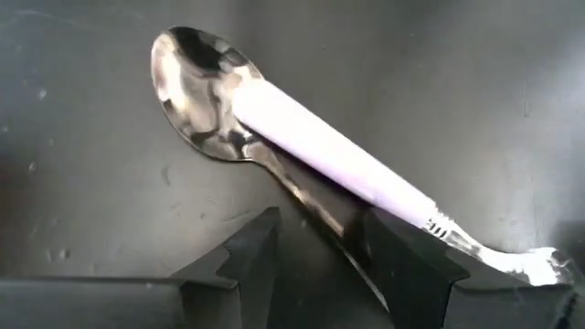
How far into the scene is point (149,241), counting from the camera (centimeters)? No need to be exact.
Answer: 10
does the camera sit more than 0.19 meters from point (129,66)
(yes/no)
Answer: no
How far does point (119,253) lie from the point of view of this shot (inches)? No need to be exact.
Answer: 4
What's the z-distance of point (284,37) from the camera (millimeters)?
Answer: 130
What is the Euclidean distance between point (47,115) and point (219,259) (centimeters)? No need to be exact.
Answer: 10
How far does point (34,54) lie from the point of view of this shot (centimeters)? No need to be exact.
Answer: 12
